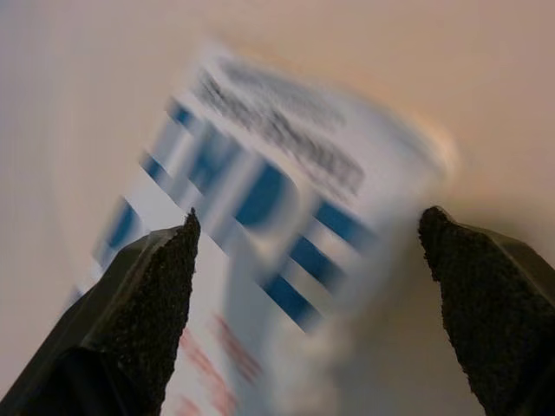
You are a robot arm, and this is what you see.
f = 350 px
Quick one: depth of the surface at (225,112)? Give it in m. Roughly is fine. Answer in JSON. Answer: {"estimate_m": 0.14}
Say the depth of the surface at (384,165). Give it in m. Roughly is fine. Answer in JSON. Answer: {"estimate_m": 0.10}
What's the distance from my viewpoint to the surface at (439,297)? Give it in m. Roughly is fine. Answer in JSON. Answer: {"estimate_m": 0.09}
Looking at this photo, what's the depth of the surface at (534,314)? Give it in m. Roughly is fine. Answer in JSON. Answer: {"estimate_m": 0.06}
What distance is the surface at (296,146) from the camera at? Give it in m. Roughly is fine. Answer in JSON. Answer: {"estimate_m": 0.12}
Is the gap between the camera and the surface at (264,398) smaller than 0.05 meters? Answer in JSON. Answer: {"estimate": false}
How far away from the viewer does the surface at (360,172) sit? Give it in m. Roughly is fine. Answer in JSON. Answer: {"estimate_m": 0.10}
